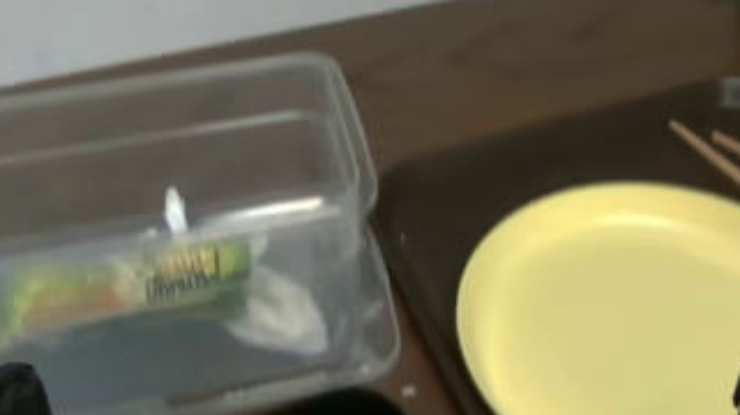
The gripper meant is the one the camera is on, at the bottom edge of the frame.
How much distance separates the camera from the brown tray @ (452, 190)? Tell me briefly.
=> The camera depth at the brown tray is 44.5cm.
Along the gripper's pointing direction, would the yellow plate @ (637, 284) lie beyond a 10cm advance?
=> yes
Compute the lateral displacement of the brown tray from the center of the fingertips. Use a full sentence.
=> In the left-right direction, the brown tray is displaced from the claw by 3.8cm right.
Which side of the fingers is the yellow plate on, and how far over? Use a full sentence.
=> The TCP must translate sideways to align with the yellow plate, by 12.5cm right.
